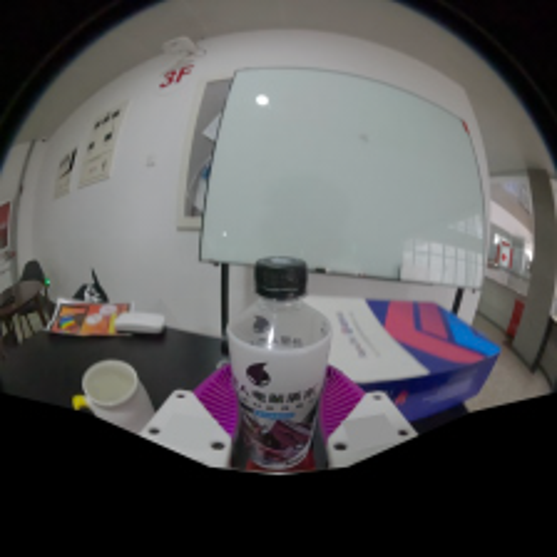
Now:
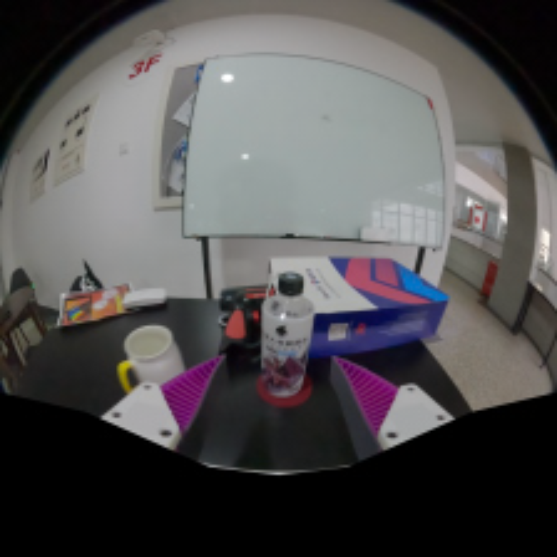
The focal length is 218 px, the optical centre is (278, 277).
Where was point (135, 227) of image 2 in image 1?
[156, 245]
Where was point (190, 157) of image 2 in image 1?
[213, 173]
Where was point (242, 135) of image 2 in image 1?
[272, 152]
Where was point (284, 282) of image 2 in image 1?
moved
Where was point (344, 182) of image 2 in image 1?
[384, 212]
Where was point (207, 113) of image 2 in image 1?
[235, 126]
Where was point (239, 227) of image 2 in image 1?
[263, 256]
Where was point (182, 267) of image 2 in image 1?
[201, 294]
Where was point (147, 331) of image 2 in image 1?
[116, 369]
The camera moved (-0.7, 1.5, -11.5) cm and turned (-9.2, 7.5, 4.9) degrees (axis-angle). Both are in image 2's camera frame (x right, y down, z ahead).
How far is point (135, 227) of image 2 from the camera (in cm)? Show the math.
Same point in image 1: (156, 245)
Lens distortion: too large to triangulate
Estimated depth: about 117.2 cm
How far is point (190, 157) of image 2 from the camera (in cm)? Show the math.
Same point in image 1: (213, 173)
Lens distortion: too large to triangulate
Estimated depth: about 69.3 cm
